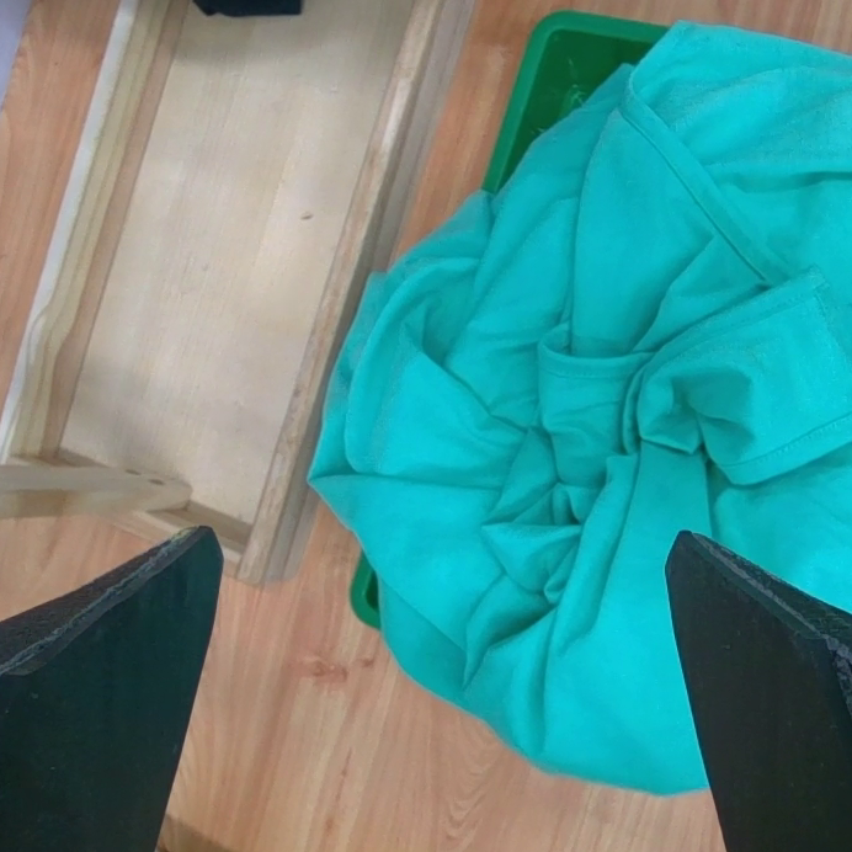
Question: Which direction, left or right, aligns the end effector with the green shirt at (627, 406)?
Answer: right

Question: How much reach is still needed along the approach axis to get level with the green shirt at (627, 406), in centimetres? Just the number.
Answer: 15.0

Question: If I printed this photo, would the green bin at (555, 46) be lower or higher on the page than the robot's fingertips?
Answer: higher

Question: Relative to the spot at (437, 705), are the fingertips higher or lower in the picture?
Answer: higher

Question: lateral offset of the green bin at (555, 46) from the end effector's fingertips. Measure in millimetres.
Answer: right: 60

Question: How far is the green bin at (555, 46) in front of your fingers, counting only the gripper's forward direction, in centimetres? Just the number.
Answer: 39.6

